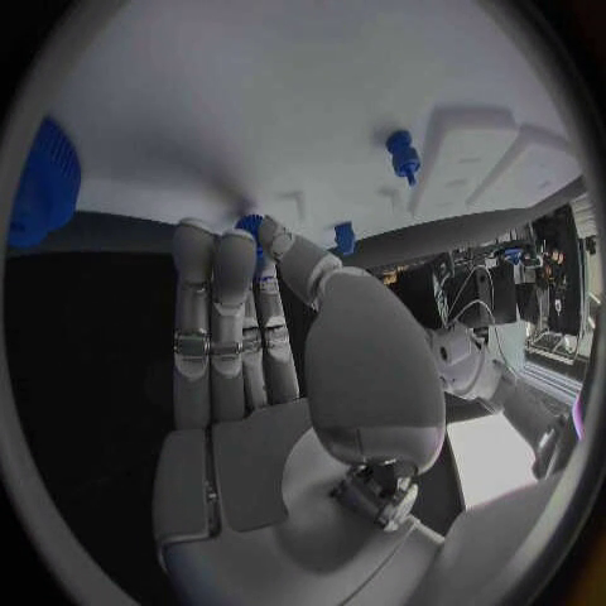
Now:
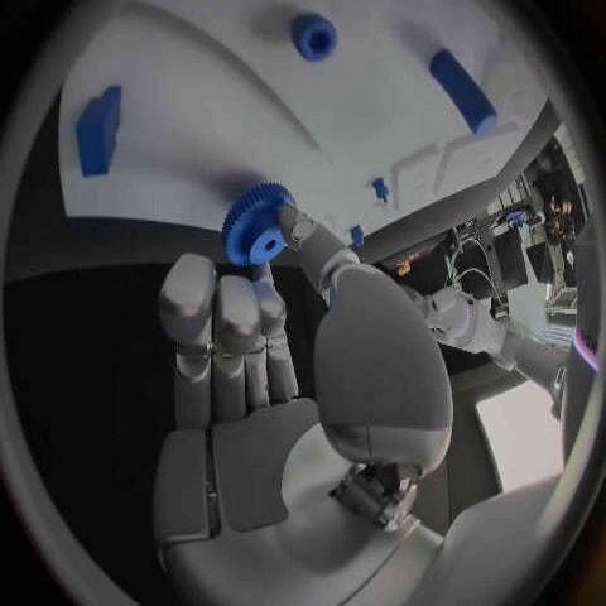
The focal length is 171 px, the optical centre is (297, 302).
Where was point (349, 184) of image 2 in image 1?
[336, 123]
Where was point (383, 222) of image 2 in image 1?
[384, 226]
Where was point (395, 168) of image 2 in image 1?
[440, 119]
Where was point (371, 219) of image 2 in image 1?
[370, 216]
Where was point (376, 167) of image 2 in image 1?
[405, 96]
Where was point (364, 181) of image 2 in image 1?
[371, 126]
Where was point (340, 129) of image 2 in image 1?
out of view
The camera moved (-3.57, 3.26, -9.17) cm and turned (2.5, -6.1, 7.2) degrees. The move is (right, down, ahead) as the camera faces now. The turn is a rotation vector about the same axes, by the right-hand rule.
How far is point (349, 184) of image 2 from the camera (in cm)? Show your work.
Same point in image 1: (336, 123)
Lens distortion: too large to triangulate
Depth ≈ 14.9 cm
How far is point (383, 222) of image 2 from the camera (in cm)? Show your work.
Same point in image 1: (384, 226)
Lens distortion: too large to triangulate
Depth ≈ 27.0 cm
